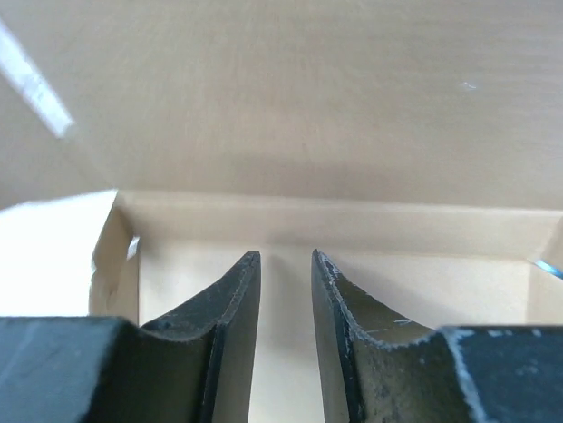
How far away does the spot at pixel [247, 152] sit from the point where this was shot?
13.6 cm
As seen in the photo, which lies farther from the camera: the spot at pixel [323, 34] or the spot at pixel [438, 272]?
the spot at pixel [438, 272]
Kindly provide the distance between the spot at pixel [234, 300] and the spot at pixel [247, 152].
6.4 cm
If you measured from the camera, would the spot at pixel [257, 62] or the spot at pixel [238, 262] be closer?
the spot at pixel [257, 62]
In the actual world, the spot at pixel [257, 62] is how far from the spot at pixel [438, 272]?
13.0 cm
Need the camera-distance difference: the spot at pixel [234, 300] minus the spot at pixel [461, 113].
-2.3 cm
